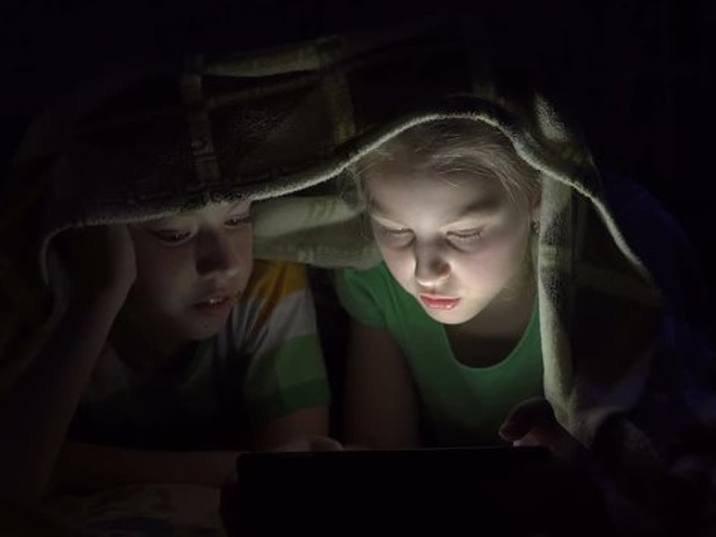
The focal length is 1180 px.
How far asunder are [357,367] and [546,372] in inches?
9.4

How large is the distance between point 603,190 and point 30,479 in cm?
59

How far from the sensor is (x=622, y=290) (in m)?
1.15

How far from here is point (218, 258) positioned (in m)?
1.15

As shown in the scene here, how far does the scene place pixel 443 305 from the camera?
1138 millimetres

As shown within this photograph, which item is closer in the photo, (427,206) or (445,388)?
(427,206)

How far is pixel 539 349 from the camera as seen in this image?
123 cm

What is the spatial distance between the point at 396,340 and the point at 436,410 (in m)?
0.09

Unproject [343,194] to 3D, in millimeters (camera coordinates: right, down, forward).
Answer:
(-15, -79, 1264)

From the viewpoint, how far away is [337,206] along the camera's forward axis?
49.9 inches

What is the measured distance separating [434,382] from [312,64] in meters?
0.38

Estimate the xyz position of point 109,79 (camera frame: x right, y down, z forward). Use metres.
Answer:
(-0.24, -0.18, 1.13)

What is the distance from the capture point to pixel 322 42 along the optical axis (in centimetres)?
112

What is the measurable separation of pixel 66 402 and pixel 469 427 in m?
0.43

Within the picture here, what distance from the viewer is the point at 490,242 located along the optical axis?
1114mm

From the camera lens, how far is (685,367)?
1214 mm

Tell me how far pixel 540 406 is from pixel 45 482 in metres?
0.47

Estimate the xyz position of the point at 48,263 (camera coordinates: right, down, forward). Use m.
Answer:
(-0.30, -0.01, 1.13)

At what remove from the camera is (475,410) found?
127 centimetres
